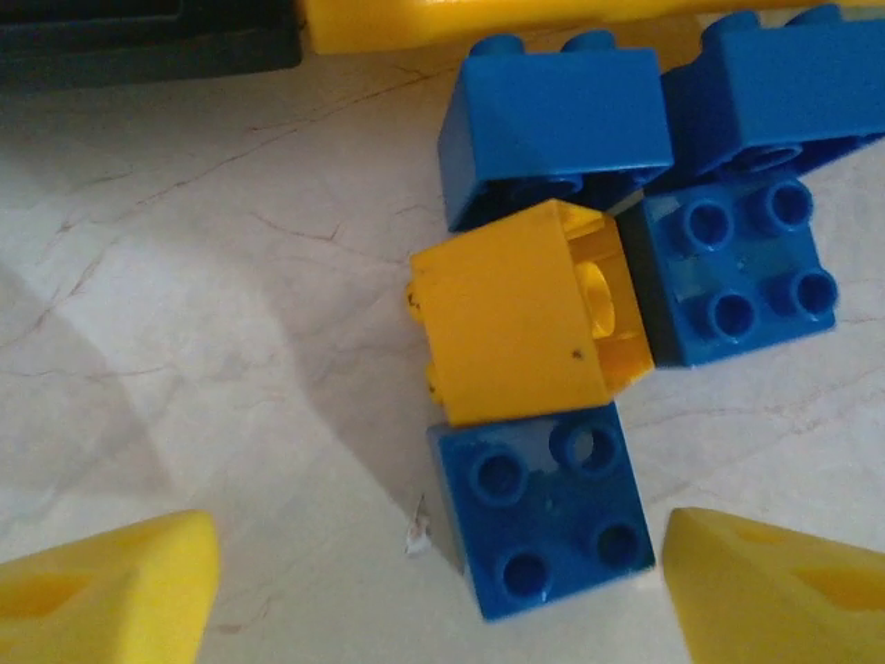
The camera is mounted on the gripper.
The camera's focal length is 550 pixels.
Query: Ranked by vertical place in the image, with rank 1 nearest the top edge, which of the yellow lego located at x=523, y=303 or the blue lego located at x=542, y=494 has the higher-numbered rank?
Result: the blue lego
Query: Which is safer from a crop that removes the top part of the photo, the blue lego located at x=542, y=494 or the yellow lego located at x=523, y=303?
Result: the blue lego
